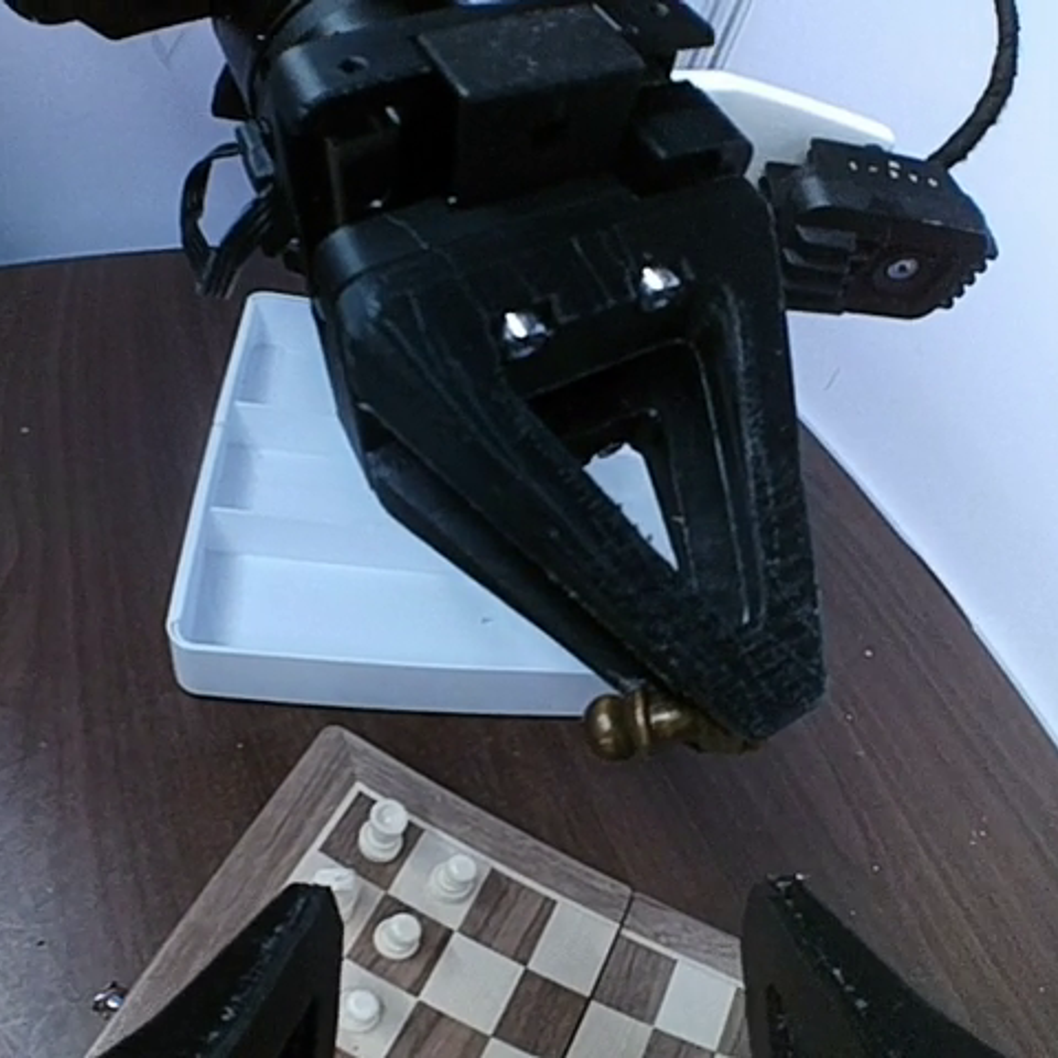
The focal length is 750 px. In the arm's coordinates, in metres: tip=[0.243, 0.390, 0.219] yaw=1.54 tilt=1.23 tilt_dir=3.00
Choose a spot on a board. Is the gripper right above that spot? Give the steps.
Board: at (556, 964)
Where the gripper would land: (386, 1044)
Error right in the picture ≈ 0.062 m
Error up in the picture ≈ 0.036 m
Picture right, in the arm's axes = (cos(yaw), sin(yaw)) = (cos(1.54), sin(1.54)) = (0.031, 1.000)
Picture up, in the arm's axes = (-sin(yaw), cos(yaw)) = (-1.000, 0.031)
Move = error right · picture right + error up · picture up = 0.062 · (0.031, 1.000) + 0.036 · (-1.000, 0.031) = (-0.034, 0.063) m
Target = tip + move = (0.243, 0.390) + (-0.034, 0.063) = (0.209, 0.453) m
Distance to move = √((-0.034)² + 0.063²) = 0.072 m
Lined up (within 0.02 m)? 0.072 ≥ 0.02, so no
